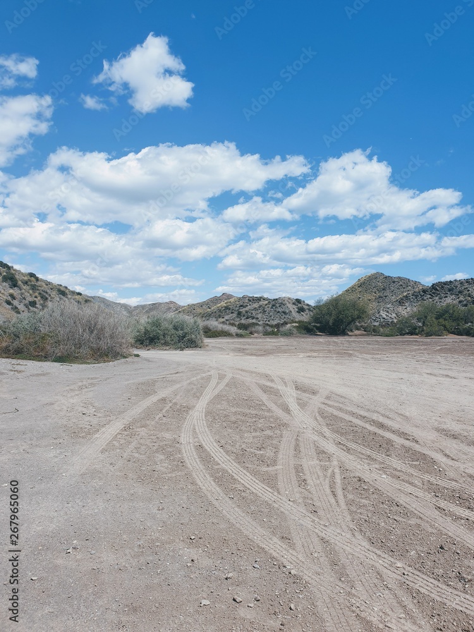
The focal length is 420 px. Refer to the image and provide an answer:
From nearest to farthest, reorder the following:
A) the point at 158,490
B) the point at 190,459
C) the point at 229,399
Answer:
the point at 158,490 < the point at 190,459 < the point at 229,399

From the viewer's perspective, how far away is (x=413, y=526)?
4.38m

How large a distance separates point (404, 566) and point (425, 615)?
1.86ft

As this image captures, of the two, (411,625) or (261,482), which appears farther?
(261,482)

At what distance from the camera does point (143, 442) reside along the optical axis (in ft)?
22.7

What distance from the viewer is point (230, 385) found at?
1194 cm

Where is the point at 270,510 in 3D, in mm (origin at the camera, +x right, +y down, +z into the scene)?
(372, 2177, 4656)

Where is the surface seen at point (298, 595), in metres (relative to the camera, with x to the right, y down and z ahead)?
(0.49, 2.23, 3.33)

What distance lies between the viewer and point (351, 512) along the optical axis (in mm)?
4645

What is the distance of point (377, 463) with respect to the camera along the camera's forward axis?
606 centimetres

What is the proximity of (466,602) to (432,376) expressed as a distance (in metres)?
11.1

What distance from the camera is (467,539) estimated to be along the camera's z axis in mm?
4152

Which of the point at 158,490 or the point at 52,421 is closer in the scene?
the point at 158,490

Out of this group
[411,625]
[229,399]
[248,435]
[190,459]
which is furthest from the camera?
[229,399]

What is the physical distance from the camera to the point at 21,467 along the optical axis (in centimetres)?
568

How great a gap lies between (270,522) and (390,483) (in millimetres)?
1917

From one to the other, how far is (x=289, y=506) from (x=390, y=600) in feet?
5.22

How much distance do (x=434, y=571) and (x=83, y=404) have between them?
305 inches

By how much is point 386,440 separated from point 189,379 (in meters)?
7.20

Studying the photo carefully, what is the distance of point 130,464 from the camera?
5941 millimetres

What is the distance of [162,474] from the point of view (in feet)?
18.4

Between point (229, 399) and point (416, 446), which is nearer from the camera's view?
point (416, 446)

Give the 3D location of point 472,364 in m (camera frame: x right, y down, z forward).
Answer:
(9.26, 1.90, 16.34)
